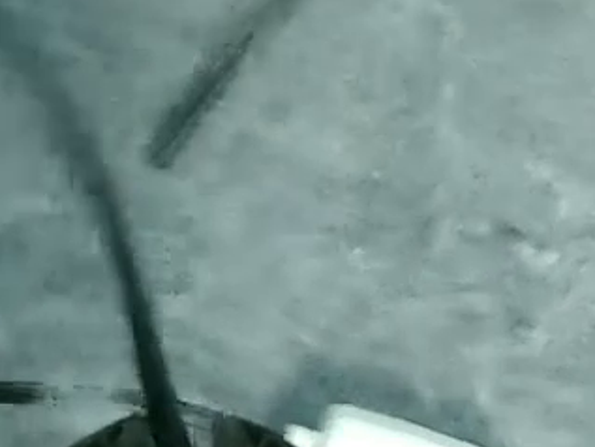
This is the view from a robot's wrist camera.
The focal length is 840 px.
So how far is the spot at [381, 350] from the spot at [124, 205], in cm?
7.3 cm
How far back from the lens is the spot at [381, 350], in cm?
20.8 cm
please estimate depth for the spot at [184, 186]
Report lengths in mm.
209 mm
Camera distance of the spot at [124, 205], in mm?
210 mm
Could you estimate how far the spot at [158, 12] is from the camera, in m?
0.209 m
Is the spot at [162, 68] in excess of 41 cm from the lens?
no
